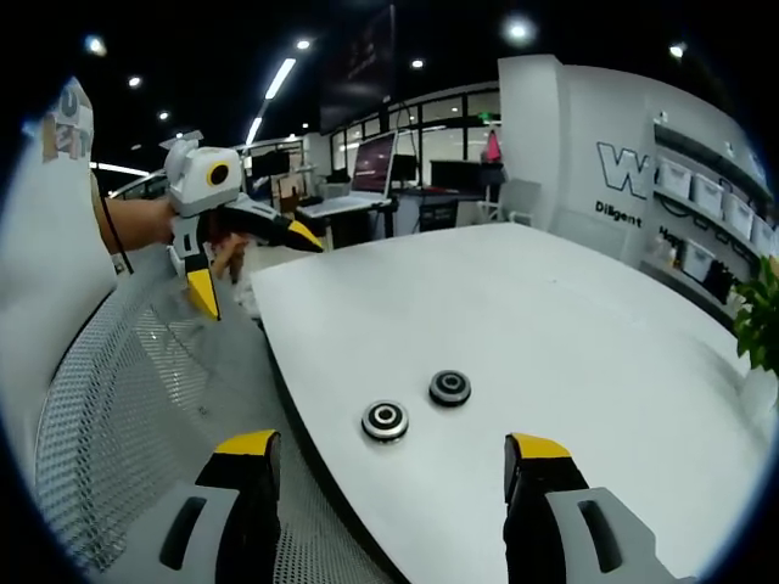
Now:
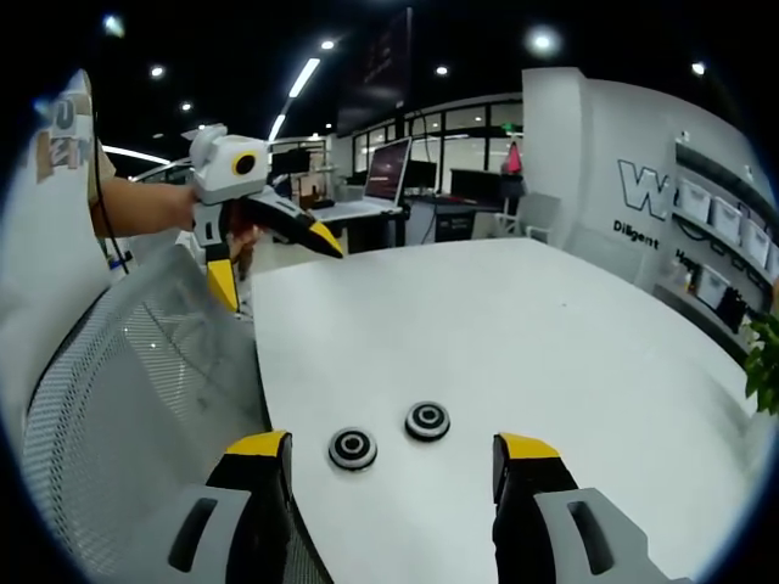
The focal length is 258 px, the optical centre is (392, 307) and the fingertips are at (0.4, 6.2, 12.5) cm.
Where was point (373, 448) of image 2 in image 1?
[405, 417]
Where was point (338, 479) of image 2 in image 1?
[374, 452]
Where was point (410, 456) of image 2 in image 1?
[437, 423]
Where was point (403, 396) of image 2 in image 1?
[418, 370]
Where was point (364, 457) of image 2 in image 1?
[397, 427]
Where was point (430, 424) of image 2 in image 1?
[453, 389]
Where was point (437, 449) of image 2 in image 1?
[461, 415]
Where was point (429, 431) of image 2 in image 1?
[453, 396]
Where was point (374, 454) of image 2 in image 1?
[406, 423]
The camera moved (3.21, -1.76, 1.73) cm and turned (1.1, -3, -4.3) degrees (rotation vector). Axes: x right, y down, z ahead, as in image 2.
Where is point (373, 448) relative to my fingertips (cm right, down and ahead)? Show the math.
In image 1: (405, 417)
Lens distortion: too large to triangulate
Depth by eye ≈ 20.0 cm
Right of the camera ≈ -1.7 cm
Down from the camera ≈ 12.3 cm
Offset = (right, down, depth) - fingertips = (-1.7, 12.3, 20.0) - (0.4, 6.2, 12.5) = (-2.1, 6.1, 7.5) cm
If I closed now, would that point be between the fingertips? no
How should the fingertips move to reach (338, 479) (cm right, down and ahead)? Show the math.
In image 1: (374, 452)
Lens distortion: too large to triangulate
Depth by eye ≈ 18.5 cm
Right of the camera ≈ -4.7 cm
Down from the camera ≈ 15.1 cm
Offset = (right, down, depth) - fingertips = (-4.7, 15.1, 18.5) - (0.4, 6.2, 12.5) = (-5.1, 8.9, 6.0) cm
If I closed now, would that point be between the fingertips? no
